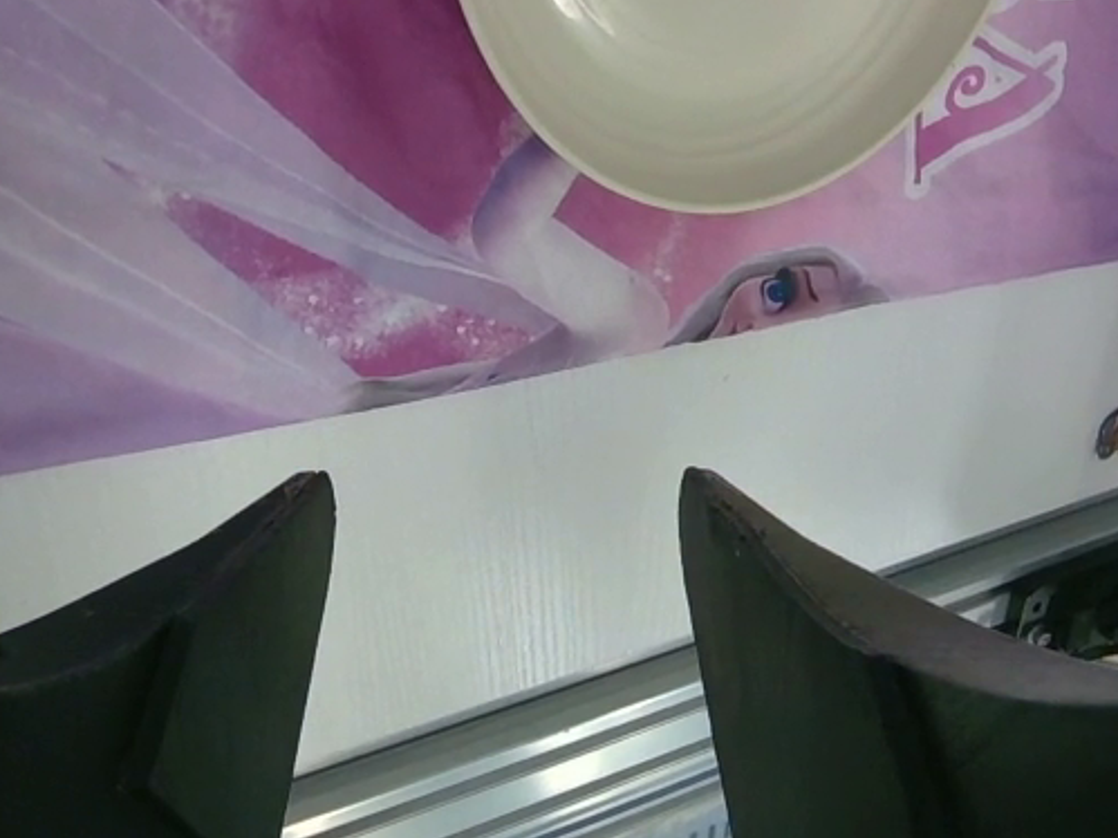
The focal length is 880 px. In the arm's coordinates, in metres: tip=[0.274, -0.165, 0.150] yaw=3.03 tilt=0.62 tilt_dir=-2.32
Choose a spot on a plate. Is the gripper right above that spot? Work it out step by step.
Plate: at (718, 19)
Where the gripper would land: (337, 290)
Offset right in the picture ≈ 0.124 m
Offset up in the picture ≈ 0.074 m
Picture right, in the arm's axes = (cos(yaw), sin(yaw)) = (cos(3.03), sin(3.03)) = (-0.994, 0.111)
Picture up, in the arm's axes = (-sin(yaw), cos(yaw)) = (-0.111, -0.994)
Move = offset right * picture right + offset up * picture up = 0.124 * (-0.994, 0.111) + 0.074 * (-0.111, -0.994) = (-0.131, -0.060) m
New position = tip + move = (0.274, -0.165) + (-0.131, -0.060) = (0.143, -0.225) m
Distance to move = sqrt((-0.131)^2 + (-0.060)^2) = 0.144 m
Lined up (within 0.02 m)? 0.144 >= 0.02, so no
